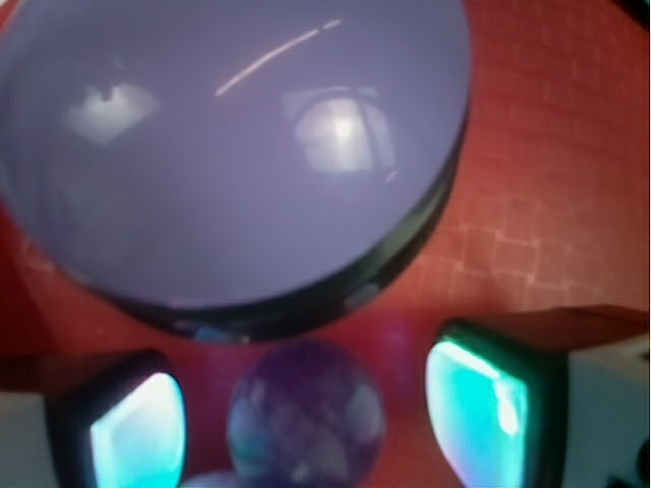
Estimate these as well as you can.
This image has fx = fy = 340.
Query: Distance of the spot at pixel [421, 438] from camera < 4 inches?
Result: yes
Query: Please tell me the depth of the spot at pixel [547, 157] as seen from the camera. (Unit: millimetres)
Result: about 79 millimetres
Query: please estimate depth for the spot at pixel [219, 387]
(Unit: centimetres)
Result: about 7 centimetres
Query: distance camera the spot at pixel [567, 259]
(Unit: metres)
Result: about 0.08 metres
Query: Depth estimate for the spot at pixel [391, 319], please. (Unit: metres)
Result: about 0.07 metres
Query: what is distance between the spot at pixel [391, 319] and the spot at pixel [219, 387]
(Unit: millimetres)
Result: about 40 millimetres
